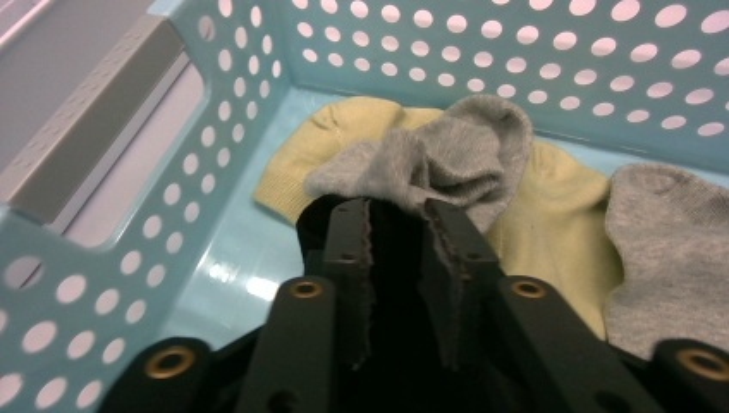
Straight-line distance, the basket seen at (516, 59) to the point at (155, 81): 14.8 centimeters.
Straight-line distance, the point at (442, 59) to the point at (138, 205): 14.6 centimeters.
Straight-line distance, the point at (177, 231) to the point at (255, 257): 3.5 centimeters.
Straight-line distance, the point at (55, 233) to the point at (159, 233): 3.9 centimeters.
